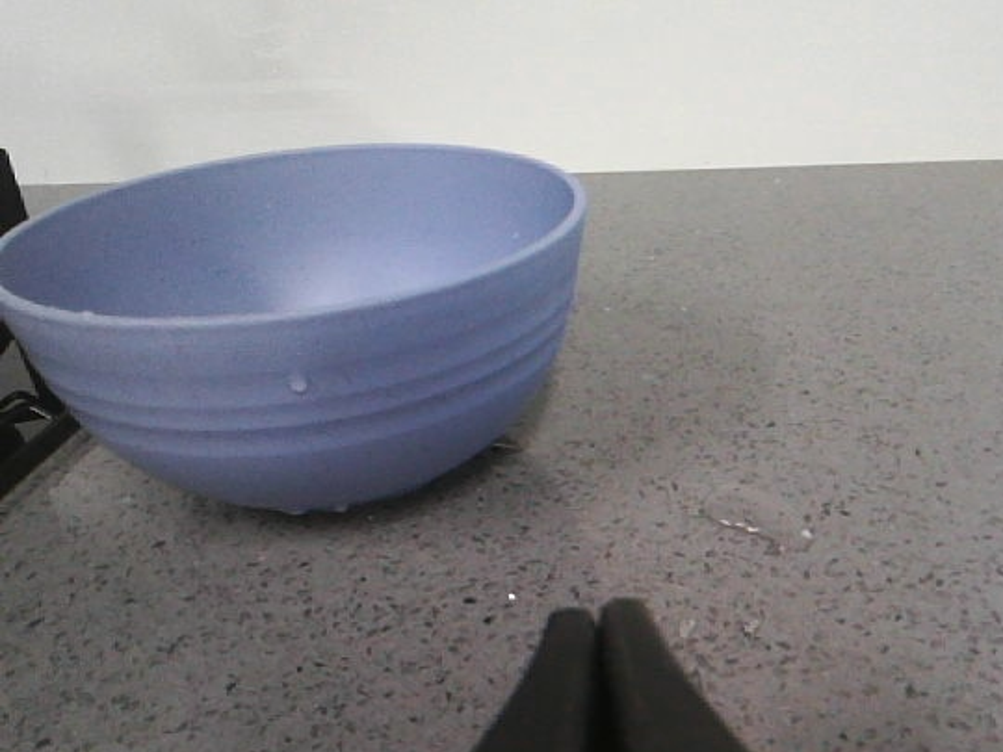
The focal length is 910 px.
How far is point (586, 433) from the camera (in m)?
0.28
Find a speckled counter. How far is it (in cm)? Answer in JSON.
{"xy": [853, 370], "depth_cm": 31.2}
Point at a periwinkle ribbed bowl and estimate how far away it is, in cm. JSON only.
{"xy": [299, 325], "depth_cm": 17.9}
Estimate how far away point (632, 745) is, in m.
0.08
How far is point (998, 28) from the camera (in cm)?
50.6
